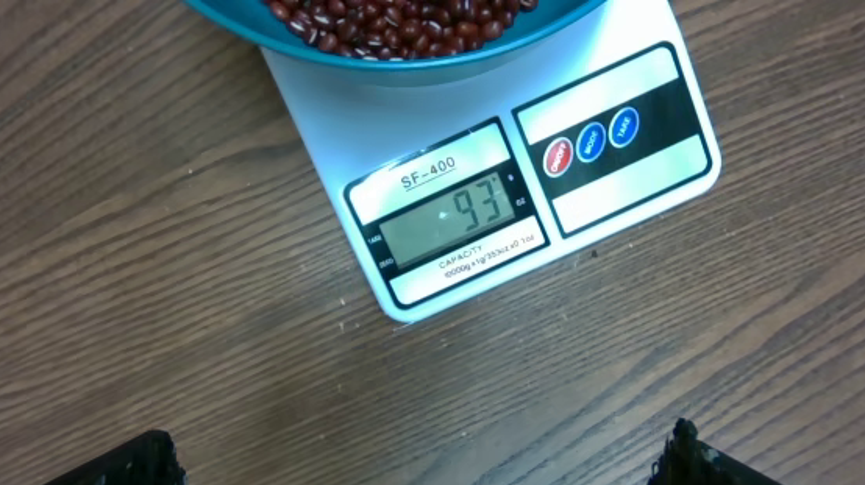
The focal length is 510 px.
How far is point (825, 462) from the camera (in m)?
0.228
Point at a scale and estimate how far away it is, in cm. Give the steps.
Location: (486, 170)
Edges: (328, 191), (681, 35)
Size in pixels = sqrt((681 - 328)^2 + (191 - 35)^2) = 386 px
Physical size ≈ 15.1 cm
Distance = focal length * physical size / size in pixels = 510 * 15.1 / 386 = 20.0 cm
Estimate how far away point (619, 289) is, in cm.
22.4
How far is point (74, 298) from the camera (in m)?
0.224
